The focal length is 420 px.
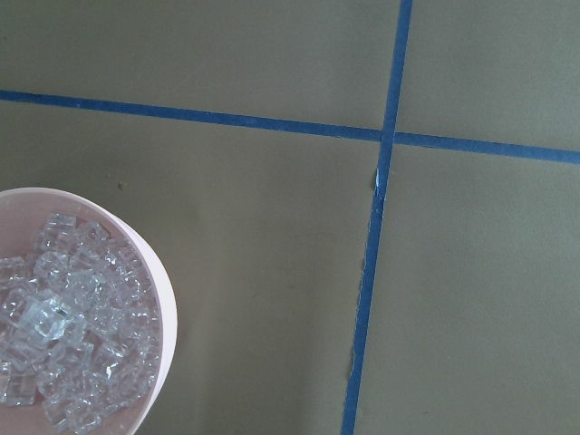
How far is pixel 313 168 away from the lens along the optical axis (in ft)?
1.206

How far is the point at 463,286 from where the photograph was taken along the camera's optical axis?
34.5cm

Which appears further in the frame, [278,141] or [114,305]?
[278,141]

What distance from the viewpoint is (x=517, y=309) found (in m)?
0.339

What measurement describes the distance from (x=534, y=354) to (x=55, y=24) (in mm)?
526

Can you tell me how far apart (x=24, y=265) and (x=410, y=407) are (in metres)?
0.340

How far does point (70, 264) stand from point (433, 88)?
0.338 metres

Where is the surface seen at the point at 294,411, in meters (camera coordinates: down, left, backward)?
(0.165, -0.003, -0.352)

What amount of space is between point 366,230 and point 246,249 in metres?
0.106

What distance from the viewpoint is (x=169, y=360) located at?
29.9 centimetres

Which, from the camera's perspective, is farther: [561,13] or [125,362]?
[561,13]

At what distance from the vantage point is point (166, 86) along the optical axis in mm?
390

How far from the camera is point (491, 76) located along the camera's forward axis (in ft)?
1.168

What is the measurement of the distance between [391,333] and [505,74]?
23.9cm

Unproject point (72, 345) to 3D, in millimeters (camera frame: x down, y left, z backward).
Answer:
(103, 174, -333)

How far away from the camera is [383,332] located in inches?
13.76

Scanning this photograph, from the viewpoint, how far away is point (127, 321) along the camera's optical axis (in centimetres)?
33.4

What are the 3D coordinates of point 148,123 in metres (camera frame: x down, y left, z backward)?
(-0.086, 0.133, -0.389)

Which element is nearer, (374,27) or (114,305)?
(114,305)

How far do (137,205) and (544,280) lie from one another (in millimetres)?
354

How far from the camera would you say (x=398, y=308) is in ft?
1.147
